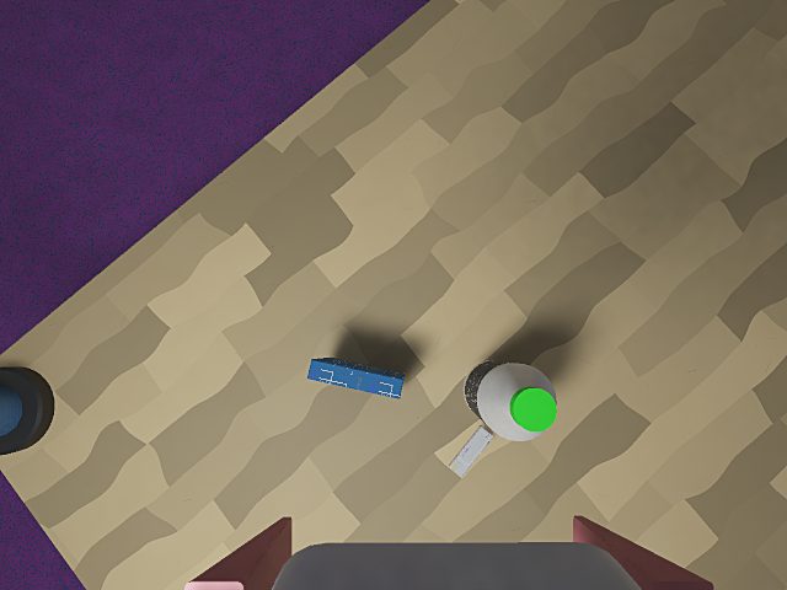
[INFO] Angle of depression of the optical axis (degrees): 83 deg
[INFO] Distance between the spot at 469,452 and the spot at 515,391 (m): 0.159 meters
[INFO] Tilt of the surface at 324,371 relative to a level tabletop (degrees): 0 deg
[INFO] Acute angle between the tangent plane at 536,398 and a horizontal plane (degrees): 0 deg
